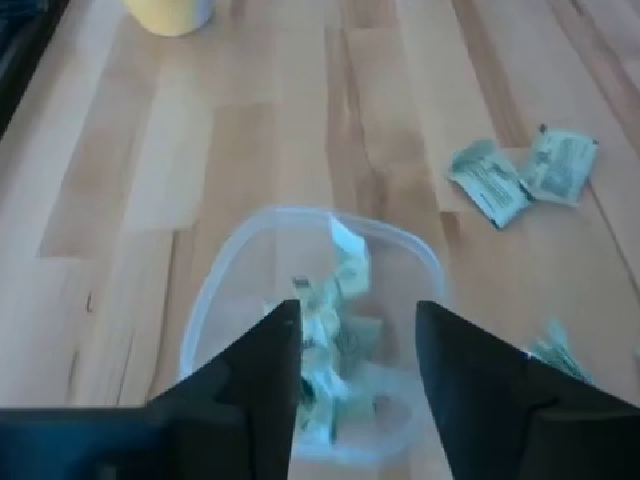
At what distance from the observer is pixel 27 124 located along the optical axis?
28.7 cm

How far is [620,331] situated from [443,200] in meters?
0.103

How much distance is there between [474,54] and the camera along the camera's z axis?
30.1 cm

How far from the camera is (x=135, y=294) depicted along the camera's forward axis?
0.710ft

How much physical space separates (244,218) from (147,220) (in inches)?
2.15

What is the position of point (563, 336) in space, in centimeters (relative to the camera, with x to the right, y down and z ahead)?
(10.9, 4.3, 19.1)

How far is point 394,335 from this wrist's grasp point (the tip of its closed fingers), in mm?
94

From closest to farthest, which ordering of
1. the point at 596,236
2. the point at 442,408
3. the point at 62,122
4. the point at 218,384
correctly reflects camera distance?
1. the point at 218,384
2. the point at 442,408
3. the point at 596,236
4. the point at 62,122

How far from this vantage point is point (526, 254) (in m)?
0.217

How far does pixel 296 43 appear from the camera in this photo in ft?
1.041

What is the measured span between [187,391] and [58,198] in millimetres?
237

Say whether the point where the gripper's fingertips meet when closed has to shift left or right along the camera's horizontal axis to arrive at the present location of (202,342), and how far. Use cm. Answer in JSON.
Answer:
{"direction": "left", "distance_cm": 6.6}

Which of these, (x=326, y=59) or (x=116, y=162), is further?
(x=326, y=59)

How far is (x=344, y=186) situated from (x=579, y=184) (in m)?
0.127

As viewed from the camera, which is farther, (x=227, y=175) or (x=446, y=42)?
(x=446, y=42)

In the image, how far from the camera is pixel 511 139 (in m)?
0.258

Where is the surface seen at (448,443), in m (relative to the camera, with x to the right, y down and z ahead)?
(0.026, 0.041, 0.085)

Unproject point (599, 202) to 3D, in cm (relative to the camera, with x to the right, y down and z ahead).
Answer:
(15.1, -2.1, 23.1)

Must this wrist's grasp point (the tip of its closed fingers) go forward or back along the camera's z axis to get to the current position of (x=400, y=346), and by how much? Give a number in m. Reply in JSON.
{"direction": "forward", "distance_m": 0.085}

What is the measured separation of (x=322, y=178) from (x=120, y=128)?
139 millimetres

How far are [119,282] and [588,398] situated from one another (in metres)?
0.213

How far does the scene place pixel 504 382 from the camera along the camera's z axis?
65mm

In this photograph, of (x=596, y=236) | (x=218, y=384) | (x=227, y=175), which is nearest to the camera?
(x=218, y=384)

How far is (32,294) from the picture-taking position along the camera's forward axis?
0.219 metres

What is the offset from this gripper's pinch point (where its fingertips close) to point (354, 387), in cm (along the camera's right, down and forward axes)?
(0.3, 4.0, 6.7)

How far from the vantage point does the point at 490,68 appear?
0.959 ft

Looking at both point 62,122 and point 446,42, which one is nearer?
point 62,122
